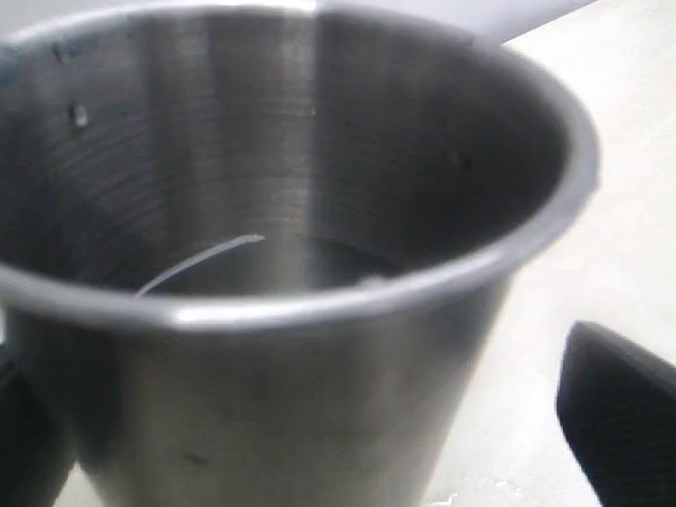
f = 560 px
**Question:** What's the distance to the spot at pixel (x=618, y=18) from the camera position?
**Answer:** 53.9 cm

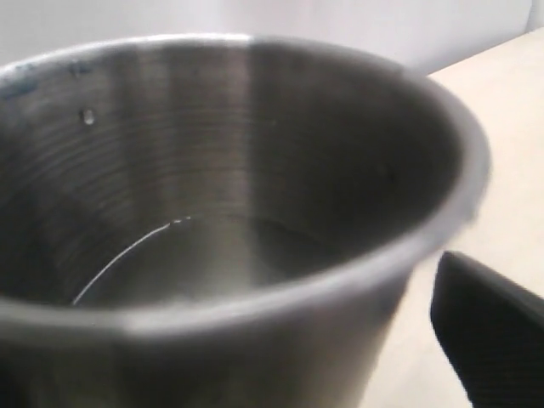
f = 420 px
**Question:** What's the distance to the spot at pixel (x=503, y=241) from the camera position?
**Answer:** 21.9 cm

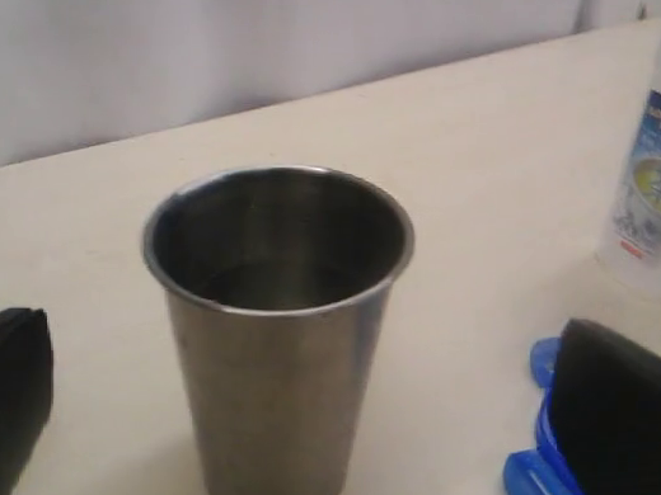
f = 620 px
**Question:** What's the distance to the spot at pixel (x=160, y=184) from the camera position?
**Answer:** 45.4 cm

